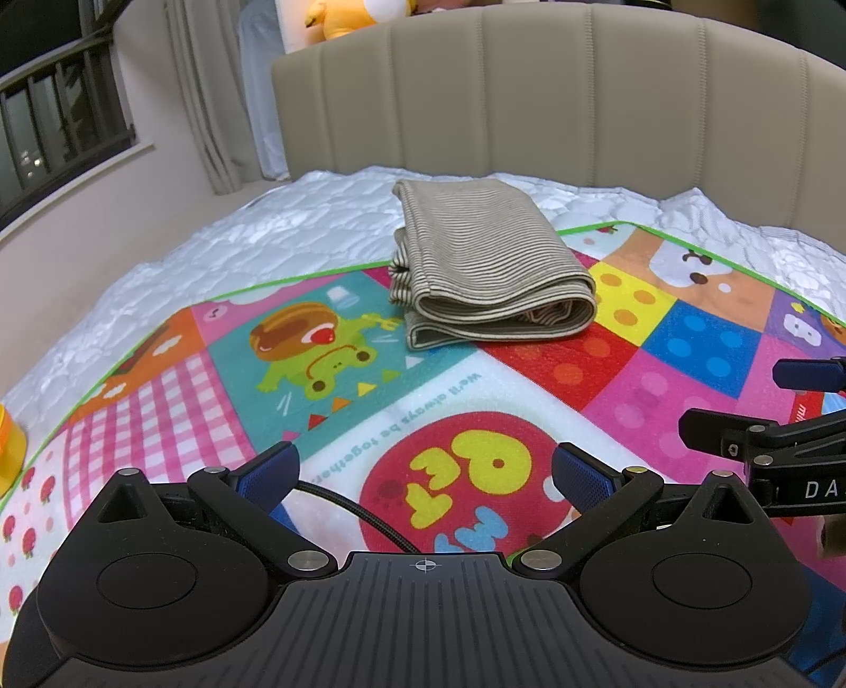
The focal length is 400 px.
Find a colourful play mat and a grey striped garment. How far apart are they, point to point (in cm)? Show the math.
Colourful play mat: at (369, 413), depth ≈ 27.5 cm
Grey striped garment: at (488, 267), depth ≈ 31.7 cm
Difference in the image plane ≈ 14.3 cm
Depth difference = 31.7 - 27.5 = 4.2 cm
Distance = √(difference in the image plane² + depth difference²) = √(14.3² + 4.2²) = 14.9 cm
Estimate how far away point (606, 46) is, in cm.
42.1
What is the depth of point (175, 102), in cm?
111.1
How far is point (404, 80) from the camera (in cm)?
61.1
